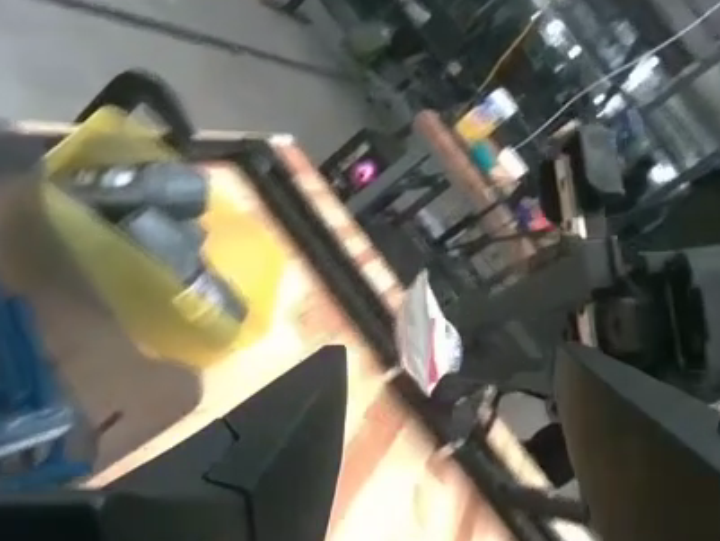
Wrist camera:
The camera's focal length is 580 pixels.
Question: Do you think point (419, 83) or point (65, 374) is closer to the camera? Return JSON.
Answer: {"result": "point (65, 374)"}

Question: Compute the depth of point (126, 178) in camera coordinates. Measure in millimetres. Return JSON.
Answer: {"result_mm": 428}

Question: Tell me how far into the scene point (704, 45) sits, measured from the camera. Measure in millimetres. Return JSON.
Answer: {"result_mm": 3965}

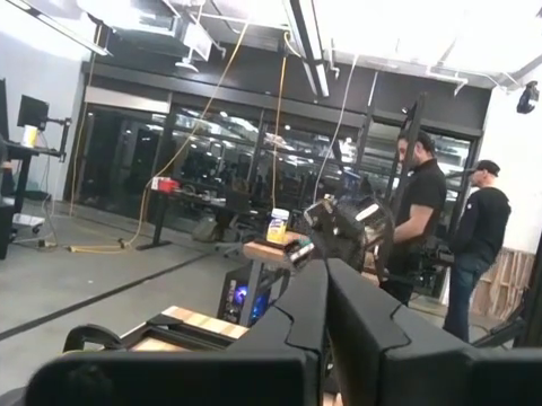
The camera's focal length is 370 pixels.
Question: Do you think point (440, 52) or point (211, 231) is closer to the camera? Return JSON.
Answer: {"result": "point (440, 52)"}

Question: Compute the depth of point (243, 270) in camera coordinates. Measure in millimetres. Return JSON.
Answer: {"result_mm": 2691}

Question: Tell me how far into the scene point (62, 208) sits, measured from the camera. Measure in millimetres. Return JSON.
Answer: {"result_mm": 5223}

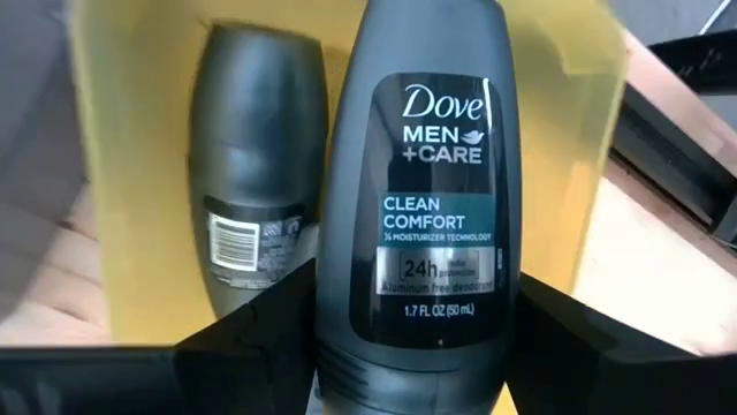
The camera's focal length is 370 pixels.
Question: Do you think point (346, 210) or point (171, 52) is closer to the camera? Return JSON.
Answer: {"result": "point (346, 210)"}

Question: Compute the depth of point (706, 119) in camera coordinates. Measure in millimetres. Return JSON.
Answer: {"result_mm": 172}

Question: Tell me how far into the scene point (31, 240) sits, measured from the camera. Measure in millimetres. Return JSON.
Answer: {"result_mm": 146}

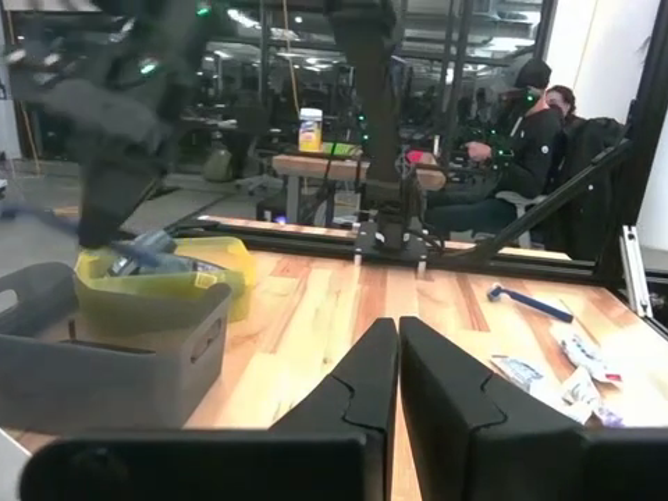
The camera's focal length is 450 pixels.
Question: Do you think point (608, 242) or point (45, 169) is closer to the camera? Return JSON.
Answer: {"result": "point (608, 242)"}

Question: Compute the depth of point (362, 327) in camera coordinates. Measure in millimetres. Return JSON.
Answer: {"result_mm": 540}

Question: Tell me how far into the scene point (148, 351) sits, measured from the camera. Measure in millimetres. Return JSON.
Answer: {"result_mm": 462}

